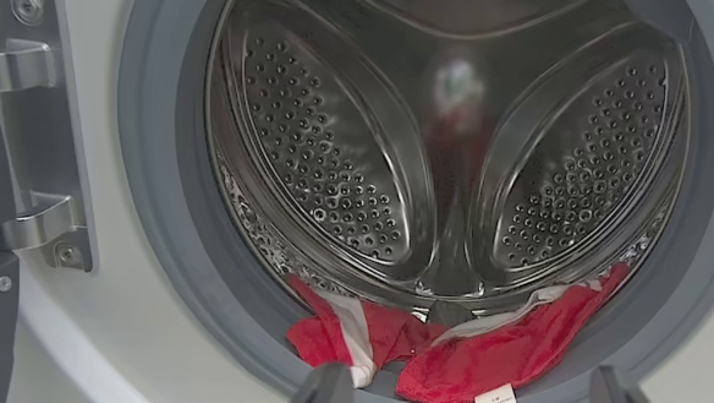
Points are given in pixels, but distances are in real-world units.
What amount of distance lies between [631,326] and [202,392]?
24.3cm

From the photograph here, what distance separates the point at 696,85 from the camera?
0.883 ft

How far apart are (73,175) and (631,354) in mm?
287

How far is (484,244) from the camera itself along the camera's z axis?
2.110ft

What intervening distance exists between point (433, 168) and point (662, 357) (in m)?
0.367

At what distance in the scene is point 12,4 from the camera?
0.961 ft

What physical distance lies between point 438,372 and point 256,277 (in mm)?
120

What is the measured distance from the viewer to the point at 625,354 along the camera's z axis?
0.292 metres

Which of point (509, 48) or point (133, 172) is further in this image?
point (509, 48)

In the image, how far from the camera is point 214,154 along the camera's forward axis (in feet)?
1.209

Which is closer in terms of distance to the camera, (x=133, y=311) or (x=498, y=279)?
(x=133, y=311)

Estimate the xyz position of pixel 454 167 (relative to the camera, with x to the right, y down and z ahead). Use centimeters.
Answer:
(10.0, -3.4, 62.3)

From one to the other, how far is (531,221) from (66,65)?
0.466 m

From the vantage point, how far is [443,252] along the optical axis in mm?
655

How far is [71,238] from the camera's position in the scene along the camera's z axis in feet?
1.065

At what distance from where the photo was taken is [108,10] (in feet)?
0.948

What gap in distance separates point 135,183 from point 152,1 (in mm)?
78

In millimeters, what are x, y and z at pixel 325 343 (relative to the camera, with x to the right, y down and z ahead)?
(-18, 83, 352)

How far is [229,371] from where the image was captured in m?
0.343

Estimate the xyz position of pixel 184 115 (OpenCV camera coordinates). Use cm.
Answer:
(-8.1, -3.9, 32.5)
